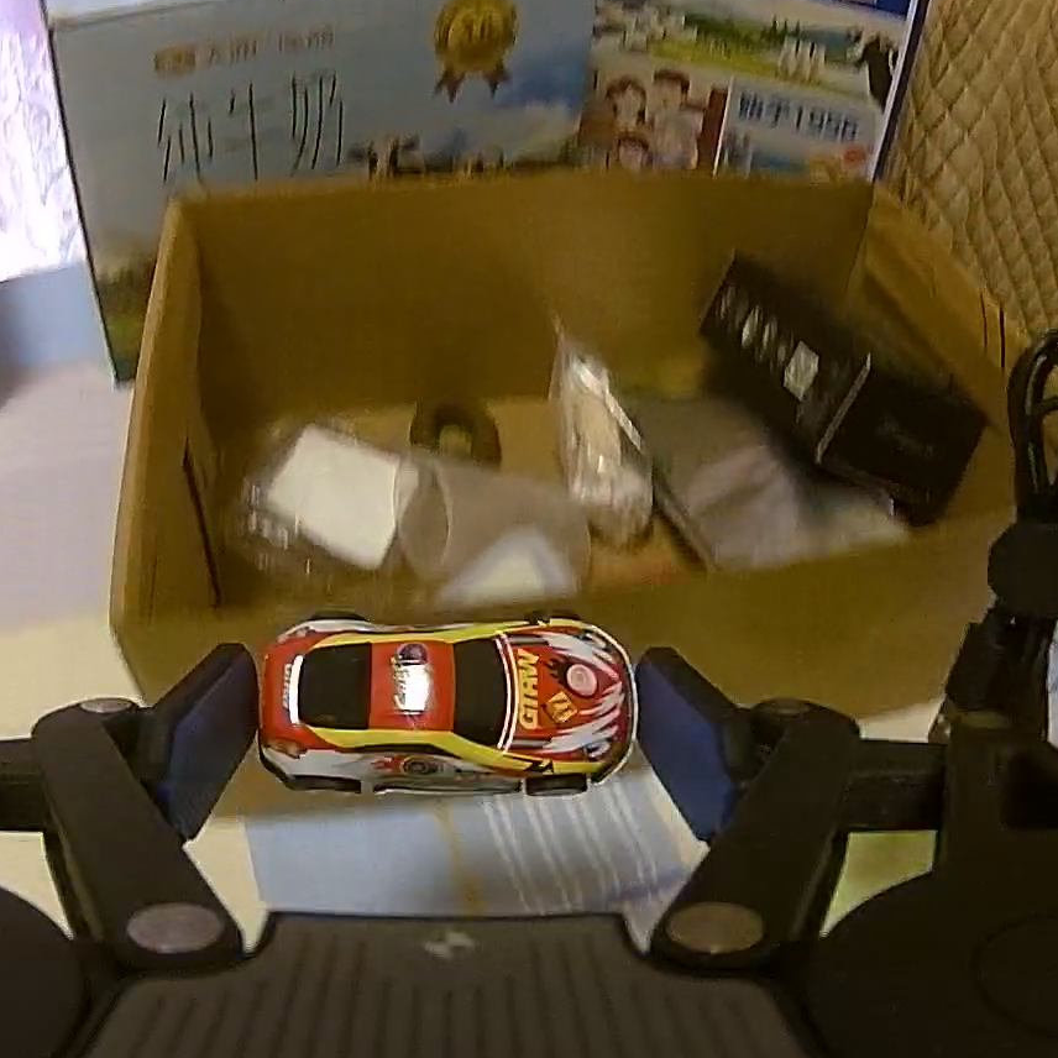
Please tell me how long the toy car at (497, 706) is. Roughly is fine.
It comes to about 6cm.
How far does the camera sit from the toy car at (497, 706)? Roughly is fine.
The toy car at (497, 706) sits about 13cm away.
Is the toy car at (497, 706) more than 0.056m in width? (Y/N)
N.
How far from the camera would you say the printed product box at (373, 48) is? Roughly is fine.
It's roughly 40cm from the lens.
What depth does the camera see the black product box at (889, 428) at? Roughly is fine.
I'd estimate 33cm.
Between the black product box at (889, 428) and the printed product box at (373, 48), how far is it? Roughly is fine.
It comes to 28cm.
